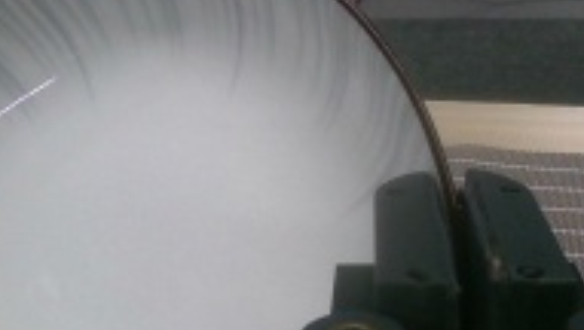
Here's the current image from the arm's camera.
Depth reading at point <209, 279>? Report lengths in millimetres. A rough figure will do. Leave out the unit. 171
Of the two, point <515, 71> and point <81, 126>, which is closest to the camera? point <81, 126>
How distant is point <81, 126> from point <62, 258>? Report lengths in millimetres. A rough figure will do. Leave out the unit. 35
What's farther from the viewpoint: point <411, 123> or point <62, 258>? point <62, 258>
